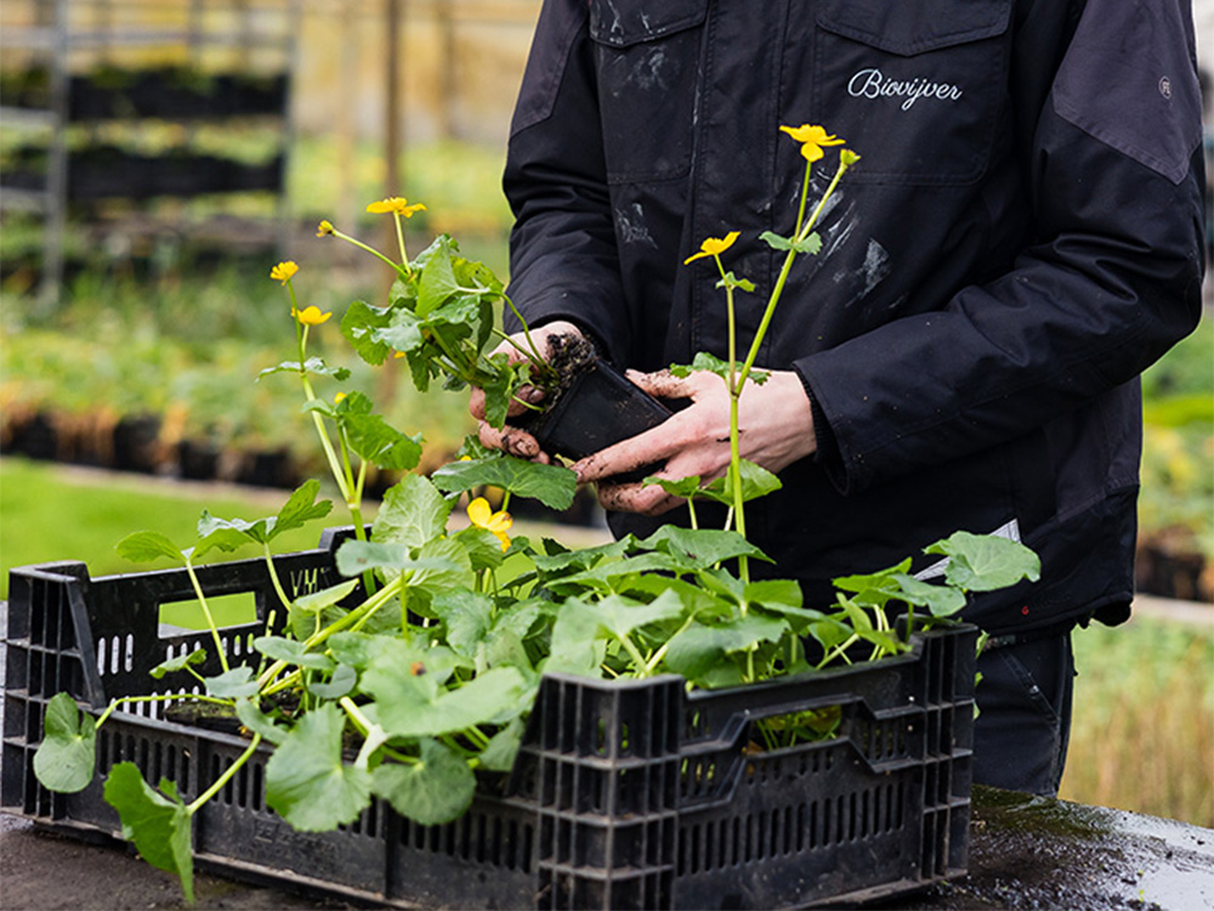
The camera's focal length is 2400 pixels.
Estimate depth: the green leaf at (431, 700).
roughly 141 cm
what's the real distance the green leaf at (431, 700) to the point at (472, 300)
roughly 31 cm
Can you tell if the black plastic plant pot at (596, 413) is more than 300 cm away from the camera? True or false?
false
